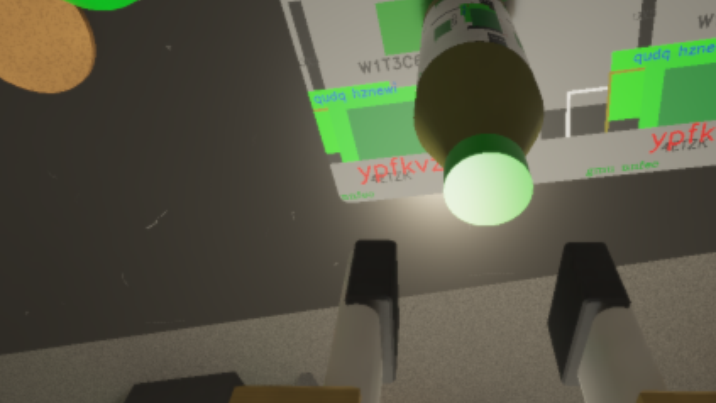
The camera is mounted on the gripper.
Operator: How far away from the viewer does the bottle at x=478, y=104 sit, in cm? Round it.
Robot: 18 cm
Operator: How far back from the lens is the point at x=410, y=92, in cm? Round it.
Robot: 33 cm
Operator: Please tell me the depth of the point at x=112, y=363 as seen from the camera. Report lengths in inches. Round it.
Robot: 89 in
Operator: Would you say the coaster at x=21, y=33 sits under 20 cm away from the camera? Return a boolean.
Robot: False
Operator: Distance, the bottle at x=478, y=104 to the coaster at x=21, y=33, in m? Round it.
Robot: 0.32 m
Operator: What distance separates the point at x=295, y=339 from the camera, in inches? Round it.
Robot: 79 in
